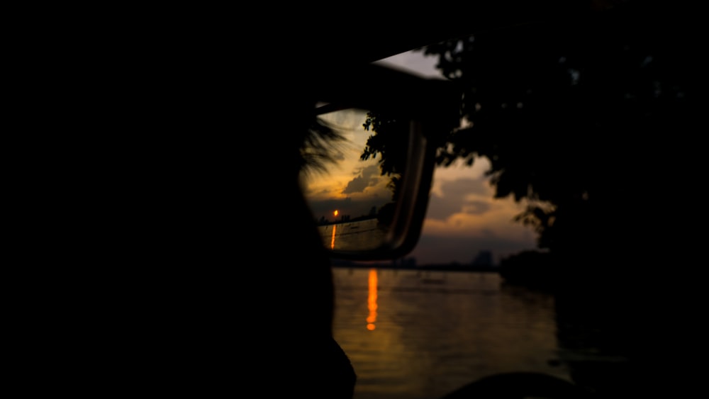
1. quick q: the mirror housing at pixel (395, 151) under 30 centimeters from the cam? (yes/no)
no
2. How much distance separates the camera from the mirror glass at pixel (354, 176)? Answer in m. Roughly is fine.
0.75 meters
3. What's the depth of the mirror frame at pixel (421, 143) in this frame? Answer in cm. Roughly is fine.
73 centimeters
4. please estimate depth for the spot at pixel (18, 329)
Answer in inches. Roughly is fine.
20 inches
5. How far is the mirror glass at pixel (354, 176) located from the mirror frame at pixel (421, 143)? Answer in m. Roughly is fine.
0.08 meters
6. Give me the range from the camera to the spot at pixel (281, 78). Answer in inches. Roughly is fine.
23 inches
